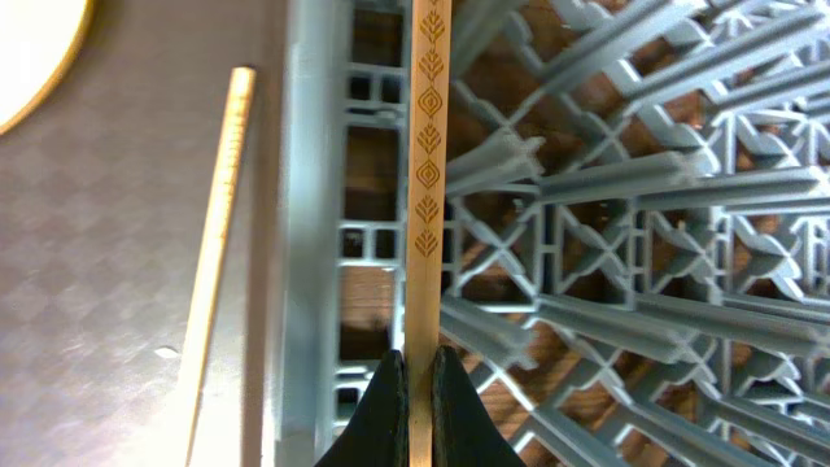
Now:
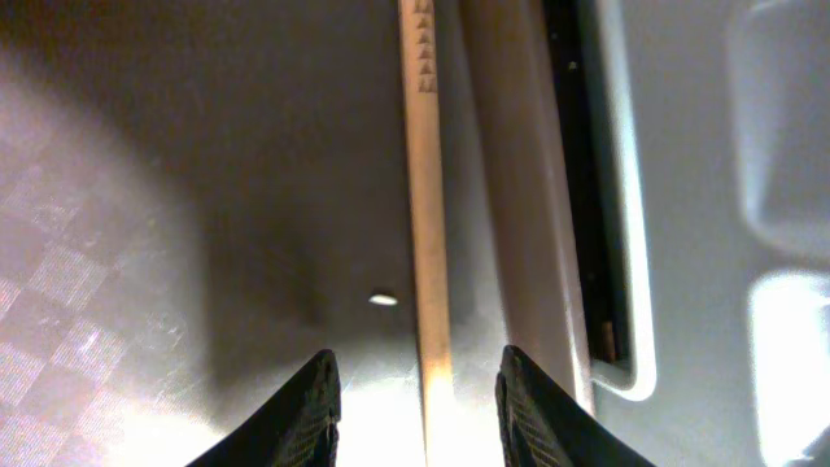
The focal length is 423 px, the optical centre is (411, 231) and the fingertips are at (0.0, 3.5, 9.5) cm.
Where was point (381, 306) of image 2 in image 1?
[164, 355]
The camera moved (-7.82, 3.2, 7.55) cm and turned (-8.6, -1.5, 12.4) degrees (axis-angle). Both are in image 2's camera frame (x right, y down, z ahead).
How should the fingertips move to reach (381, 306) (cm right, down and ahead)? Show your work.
In image 1: (164, 355)
Lens distortion: small
Without the rotation = (164, 355) rotated by (8.6, 1.5, -12.4) degrees = (212, 333)
Disparity in x = 212 − 381 = -169 px
Pixels from centre = 212 − 411 = -199 px
Depth = (focal length × move right − pixels from centre × move ahead) ÷ disparity = (423 × (-7.82) − (-199) × 7.55) ÷ (-169) = (-3307.86 − (-1502.45)) ÷ (-169) = -1805.41 ÷ (-169) = 10.7 cm
Right of the camera = (x − centre x) × depth ÷ focal length = (381 − 411) × 10.7 ÷ 423 = -0.8 cm
Down from the camera = (y − centre y) × depth ÷ focal length = (306 − 231) × 10.7 ÷ 423 = 1.9 cm
From the fingertips = (right, down, depth) − fingertips = (-0.8, 1.9, 10.7) − (0.0, 3.5, 9.5) = (-0.8, -1.6, 1.2) cm
Between the fingers? no
